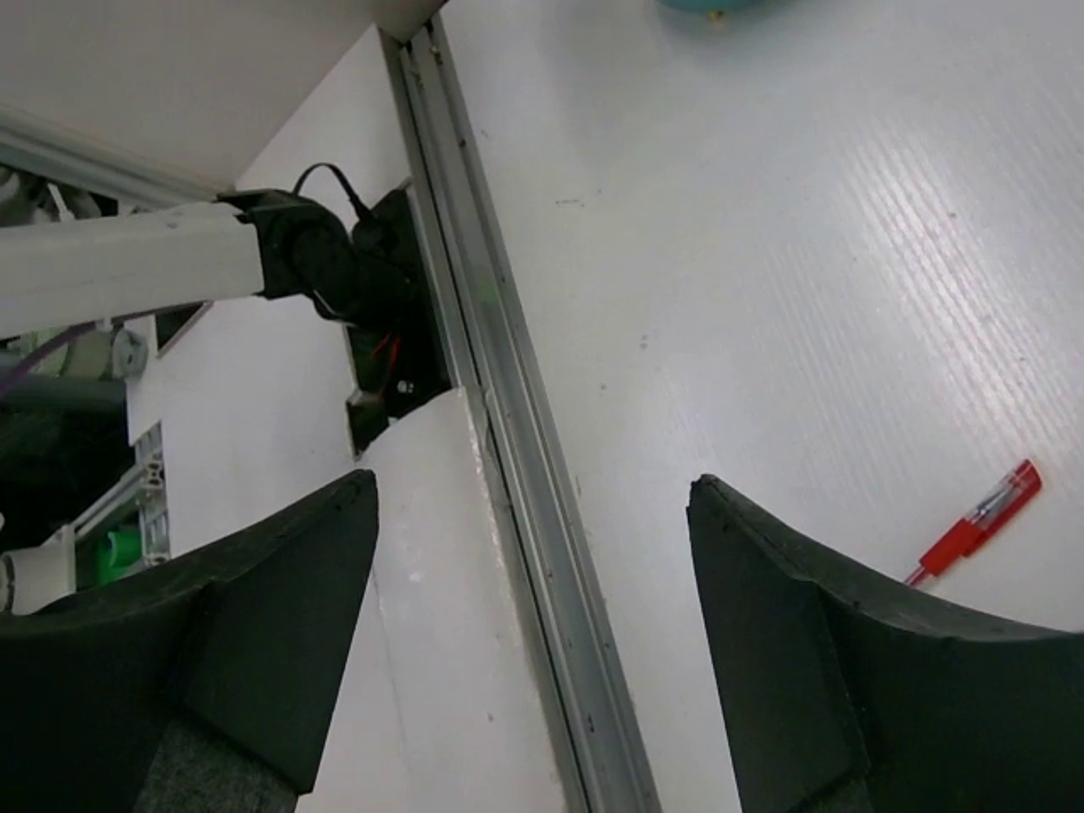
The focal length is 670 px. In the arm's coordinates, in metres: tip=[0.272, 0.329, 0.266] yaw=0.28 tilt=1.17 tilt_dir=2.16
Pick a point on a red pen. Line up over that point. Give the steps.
Red pen: pixel (1022, 483)
Going straight down, the gripper lands at: (828, 515)
Offset right in the picture ≈ 0.085 m
Offset up in the picture ≈ 0.012 m
Picture right, in the arm's axes = (cos(yaw), sin(yaw)) = (cos(0.28), sin(0.28)) = (0.961, 0.276)
Picture up, in the arm's axes = (-sin(yaw), cos(yaw)) = (-0.276, 0.961)
Move = offset right · picture right + offset up · picture up = 0.085 · (0.961, 0.276) + 0.012 · (-0.276, 0.961) = (0.078, 0.035) m
Target = tip + move = (0.272, 0.329) + (0.078, 0.035) = (0.350, 0.364) m
Length of the move = √(0.078² + 0.035²) = 0.085 m
Lined up already (within 0.02 m)? 0.085 ≥ 0.02, so no
